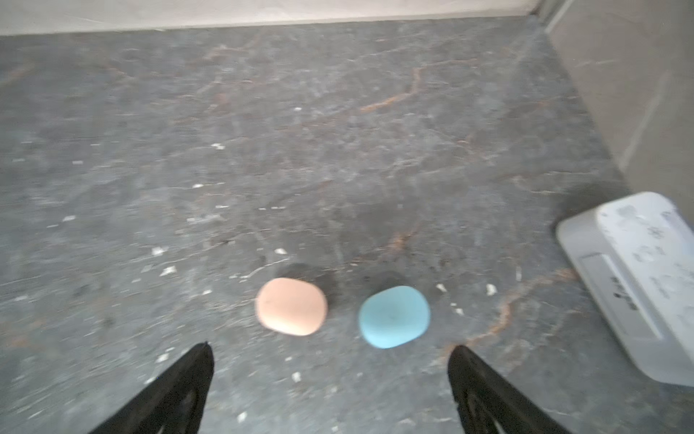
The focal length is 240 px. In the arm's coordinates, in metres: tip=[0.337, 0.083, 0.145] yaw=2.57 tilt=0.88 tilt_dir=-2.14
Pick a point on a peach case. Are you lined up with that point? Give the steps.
Peach case: pixel (291, 306)
Going straight down, the gripper lands at: (337, 343)
Gap right in the picture ≈ -0.038 m
Gap up in the picture ≈ 0.026 m
Picture right, in the arm's axes = (cos(yaw), sin(yaw)) = (cos(2.57), sin(2.57)) = (-0.841, 0.541)
Picture up, in the arm's axes = (-sin(yaw), cos(yaw)) = (-0.541, -0.841)
Move = gap right × picture right + gap up × picture up = -0.038 × (-0.841, 0.541) + 0.026 × (-0.541, -0.841) = (0.018, -0.042) m
Goal = tip + move = (0.337, 0.083) + (0.018, -0.042) = (0.355, 0.041) m
Length of the move = √(0.018² + (-0.042)²) = 0.046 m
Lined up (within 0.02 m)? 0.046 ≥ 0.02, so no
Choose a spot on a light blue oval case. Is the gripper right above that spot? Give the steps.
Light blue oval case: pixel (393, 317)
Going straight down, the gripper lands at: (337, 343)
Gap right in the picture ≈ 0.047 m
Gap up in the picture ≈ 0.019 m
Picture right, in the arm's axes = (cos(yaw), sin(yaw)) = (cos(2.57), sin(2.57)) = (-0.841, 0.541)
Picture up, in the arm's axes = (-sin(yaw), cos(yaw)) = (-0.541, -0.841)
Move = gap right × picture right + gap up × picture up = 0.047 × (-0.841, 0.541) + 0.019 × (-0.541, -0.841) = (-0.050, 0.009) m
Goal = tip + move = (0.337, 0.083) + (-0.050, 0.009) = (0.287, 0.092) m
Length of the move = √((-0.050)² + 0.009²) = 0.051 m
Lined up (within 0.02 m)? 0.051 ≥ 0.02, so no
